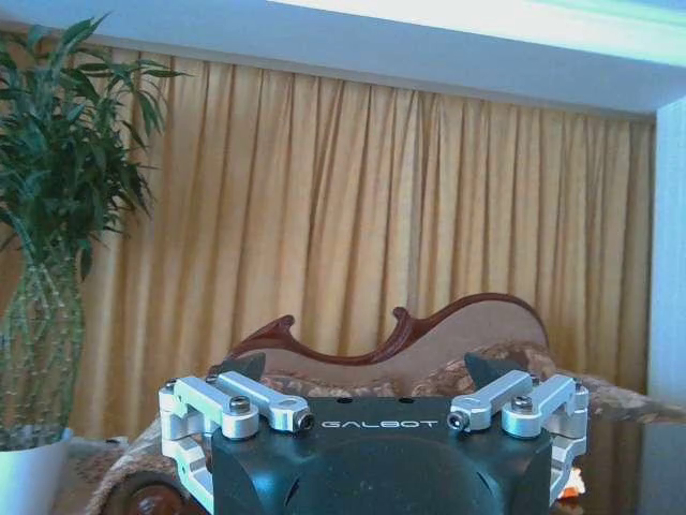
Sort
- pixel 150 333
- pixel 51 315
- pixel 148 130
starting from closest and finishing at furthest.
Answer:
pixel 51 315 → pixel 148 130 → pixel 150 333

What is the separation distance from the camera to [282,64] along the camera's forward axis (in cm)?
254.7

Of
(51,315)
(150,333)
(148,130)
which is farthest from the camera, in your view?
(150,333)

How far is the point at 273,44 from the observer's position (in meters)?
2.241

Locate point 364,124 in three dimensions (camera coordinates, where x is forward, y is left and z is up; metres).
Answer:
(2.702, -0.128, 0.884)

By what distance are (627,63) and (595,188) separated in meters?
1.019

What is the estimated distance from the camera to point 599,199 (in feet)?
9.664

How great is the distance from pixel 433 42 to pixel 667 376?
220.3cm

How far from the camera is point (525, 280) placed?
281.3 centimetres

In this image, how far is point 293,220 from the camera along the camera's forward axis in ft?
8.539

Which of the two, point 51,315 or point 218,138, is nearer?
point 51,315

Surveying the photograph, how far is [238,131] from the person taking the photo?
258.3cm

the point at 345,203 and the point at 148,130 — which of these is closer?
the point at 148,130

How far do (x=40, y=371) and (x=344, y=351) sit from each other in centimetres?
155.5

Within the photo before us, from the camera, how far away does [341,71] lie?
101.80 inches

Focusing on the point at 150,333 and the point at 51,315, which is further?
the point at 150,333

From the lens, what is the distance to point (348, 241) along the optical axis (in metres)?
2.643

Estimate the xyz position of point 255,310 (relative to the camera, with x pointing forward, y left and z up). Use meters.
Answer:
(2.577, 0.544, -0.289)

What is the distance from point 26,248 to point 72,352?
487mm

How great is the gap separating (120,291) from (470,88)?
2.463 meters

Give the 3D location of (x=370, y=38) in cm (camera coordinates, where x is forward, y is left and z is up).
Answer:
(208.1, -12.5, 111.4)

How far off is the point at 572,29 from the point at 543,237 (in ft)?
4.234

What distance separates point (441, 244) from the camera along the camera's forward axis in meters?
2.743
